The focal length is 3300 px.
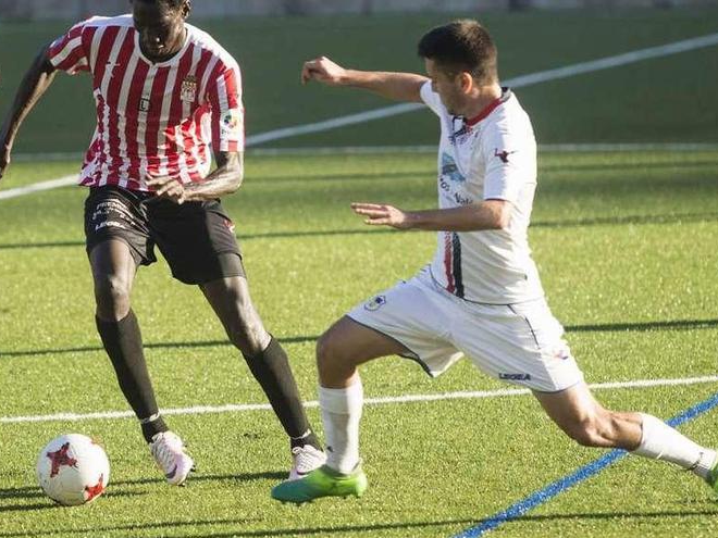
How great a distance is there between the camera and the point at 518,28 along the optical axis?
152 feet

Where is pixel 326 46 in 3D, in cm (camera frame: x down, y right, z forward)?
(-291, -42, 4306)

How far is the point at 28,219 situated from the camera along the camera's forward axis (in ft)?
79.2

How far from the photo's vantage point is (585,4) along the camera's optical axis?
172ft

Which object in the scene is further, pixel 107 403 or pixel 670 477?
pixel 107 403

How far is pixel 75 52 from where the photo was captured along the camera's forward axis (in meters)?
12.9

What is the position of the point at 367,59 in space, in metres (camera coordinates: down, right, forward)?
(-2.55, 0.10, 40.09)

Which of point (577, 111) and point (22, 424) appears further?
point (577, 111)

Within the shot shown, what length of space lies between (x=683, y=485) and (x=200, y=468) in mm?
1938

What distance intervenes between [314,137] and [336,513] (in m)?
20.1

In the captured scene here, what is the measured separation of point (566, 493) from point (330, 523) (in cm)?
98

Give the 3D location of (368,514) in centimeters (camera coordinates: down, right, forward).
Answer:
(86, 3, 1160)

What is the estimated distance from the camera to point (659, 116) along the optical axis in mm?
32422

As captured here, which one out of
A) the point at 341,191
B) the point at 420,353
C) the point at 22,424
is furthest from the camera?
the point at 341,191

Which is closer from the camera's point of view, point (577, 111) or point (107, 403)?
point (107, 403)

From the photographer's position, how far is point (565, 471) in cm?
1249

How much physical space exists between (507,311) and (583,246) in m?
10.4

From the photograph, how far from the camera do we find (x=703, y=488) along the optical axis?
39.3 ft

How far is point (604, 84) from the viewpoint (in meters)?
36.8

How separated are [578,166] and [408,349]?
16.1m

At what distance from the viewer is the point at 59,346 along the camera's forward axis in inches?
670

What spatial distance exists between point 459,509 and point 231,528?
0.86 m

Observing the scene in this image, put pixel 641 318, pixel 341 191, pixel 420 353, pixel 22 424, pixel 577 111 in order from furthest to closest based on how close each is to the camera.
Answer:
pixel 577 111
pixel 341 191
pixel 641 318
pixel 22 424
pixel 420 353
